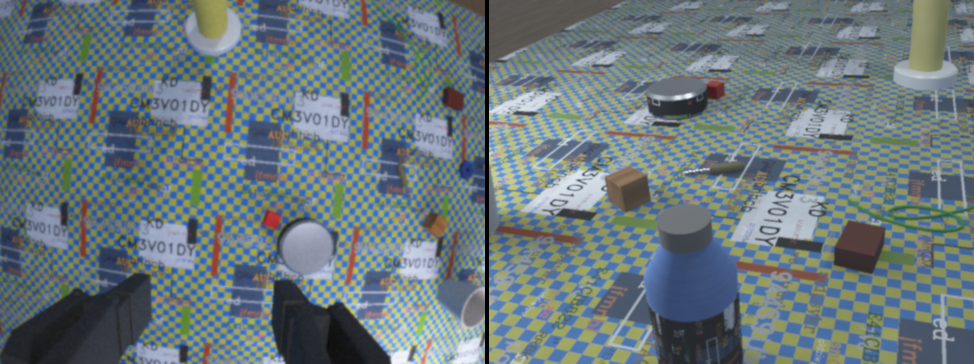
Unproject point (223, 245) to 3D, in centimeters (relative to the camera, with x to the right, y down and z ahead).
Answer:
(-2.9, 9.8, 46.7)

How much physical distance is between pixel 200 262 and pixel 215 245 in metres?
0.04

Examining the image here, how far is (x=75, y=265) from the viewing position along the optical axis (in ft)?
1.50

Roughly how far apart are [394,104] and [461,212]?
0.815ft

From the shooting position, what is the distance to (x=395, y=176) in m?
0.48

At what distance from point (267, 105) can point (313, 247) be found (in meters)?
0.23

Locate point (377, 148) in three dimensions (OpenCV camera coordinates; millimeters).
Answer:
(226, -56, 475)

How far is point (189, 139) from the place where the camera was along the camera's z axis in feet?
1.52

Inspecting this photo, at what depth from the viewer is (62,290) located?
458mm

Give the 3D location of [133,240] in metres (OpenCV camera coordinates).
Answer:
(-0.175, 0.094, 0.462)

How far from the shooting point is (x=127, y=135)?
0.46 m

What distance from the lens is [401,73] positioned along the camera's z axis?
0.47m

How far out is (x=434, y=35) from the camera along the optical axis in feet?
1.56

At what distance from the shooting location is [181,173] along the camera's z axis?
463mm

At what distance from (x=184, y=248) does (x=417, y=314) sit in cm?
45.5

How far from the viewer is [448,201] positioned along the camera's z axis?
48.3cm
